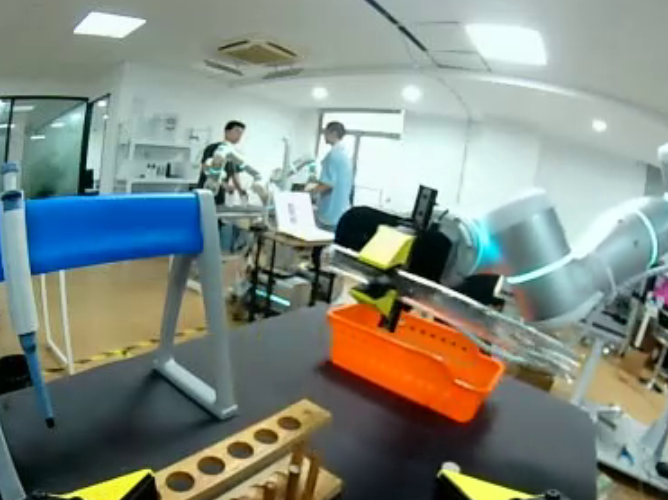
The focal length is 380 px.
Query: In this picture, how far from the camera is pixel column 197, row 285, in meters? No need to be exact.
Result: 3.3
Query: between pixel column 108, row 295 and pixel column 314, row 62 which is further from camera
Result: pixel column 314, row 62
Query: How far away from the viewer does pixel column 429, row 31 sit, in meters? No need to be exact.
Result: 2.9
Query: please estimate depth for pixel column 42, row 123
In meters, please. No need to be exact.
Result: 4.2
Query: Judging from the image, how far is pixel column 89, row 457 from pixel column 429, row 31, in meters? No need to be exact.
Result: 3.6
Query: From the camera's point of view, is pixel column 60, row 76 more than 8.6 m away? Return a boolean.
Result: False
